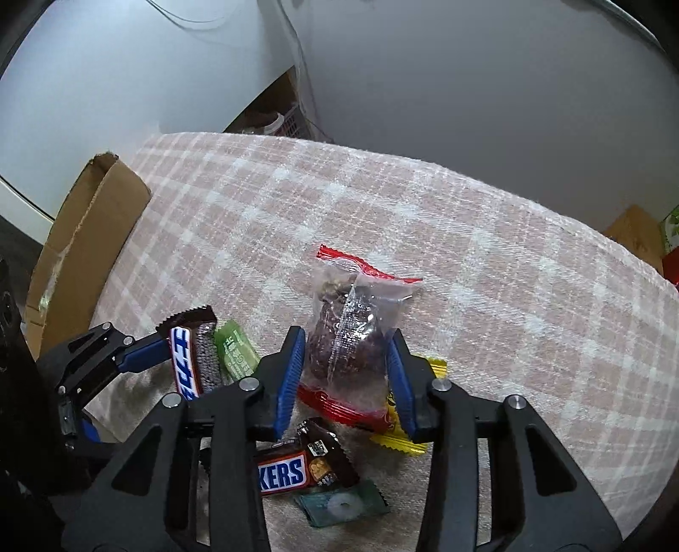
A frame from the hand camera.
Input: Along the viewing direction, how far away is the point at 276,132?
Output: 62 centimetres.
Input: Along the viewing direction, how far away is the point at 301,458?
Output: 10 centimetres.
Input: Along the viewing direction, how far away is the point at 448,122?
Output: 50 centimetres.
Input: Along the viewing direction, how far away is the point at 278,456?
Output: 10 centimetres.
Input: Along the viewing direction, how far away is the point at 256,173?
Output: 19 centimetres.
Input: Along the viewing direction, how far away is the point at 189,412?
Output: 6 centimetres.
